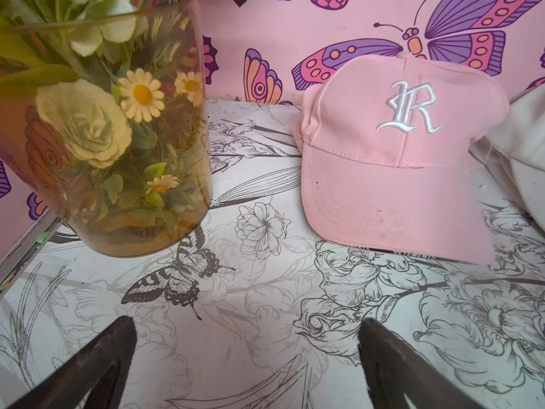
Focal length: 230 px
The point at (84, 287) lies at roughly 175 mm from the camera.
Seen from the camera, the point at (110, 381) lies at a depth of 74 mm.
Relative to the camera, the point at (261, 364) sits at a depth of 157 mm.
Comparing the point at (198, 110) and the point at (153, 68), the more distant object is the point at (198, 110).
